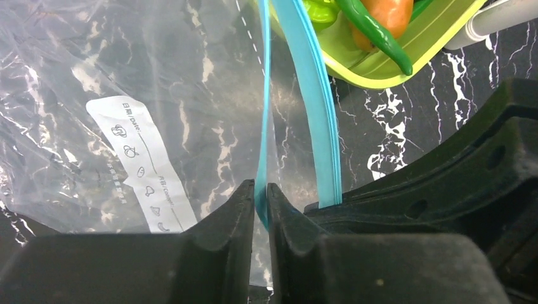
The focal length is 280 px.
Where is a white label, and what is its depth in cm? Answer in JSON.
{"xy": [143, 161], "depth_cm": 30.5}
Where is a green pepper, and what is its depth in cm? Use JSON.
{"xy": [374, 35], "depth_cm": 26.2}
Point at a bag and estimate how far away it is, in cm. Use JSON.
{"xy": [82, 76], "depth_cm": 28.7}
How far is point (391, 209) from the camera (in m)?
0.115
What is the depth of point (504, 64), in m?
0.368
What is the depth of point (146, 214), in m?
0.310
